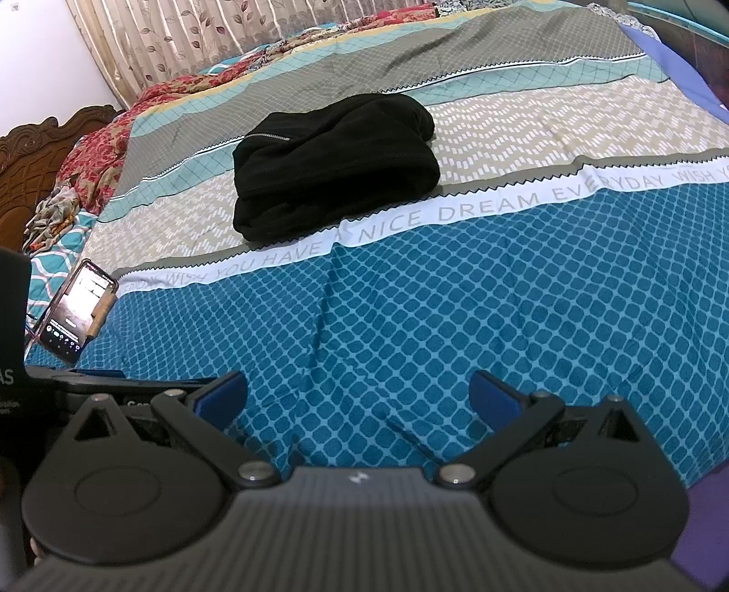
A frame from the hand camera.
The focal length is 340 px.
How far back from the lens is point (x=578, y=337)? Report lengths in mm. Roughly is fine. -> 165 millimetres
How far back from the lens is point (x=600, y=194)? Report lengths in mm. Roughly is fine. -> 220 millimetres
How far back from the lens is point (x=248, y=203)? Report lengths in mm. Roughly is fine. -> 343 millimetres
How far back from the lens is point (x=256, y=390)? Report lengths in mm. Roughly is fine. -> 225 millimetres
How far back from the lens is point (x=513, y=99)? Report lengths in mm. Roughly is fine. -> 409 millimetres
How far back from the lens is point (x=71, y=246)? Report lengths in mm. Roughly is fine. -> 655 millimetres
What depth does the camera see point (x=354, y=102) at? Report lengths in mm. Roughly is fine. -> 366 millimetres
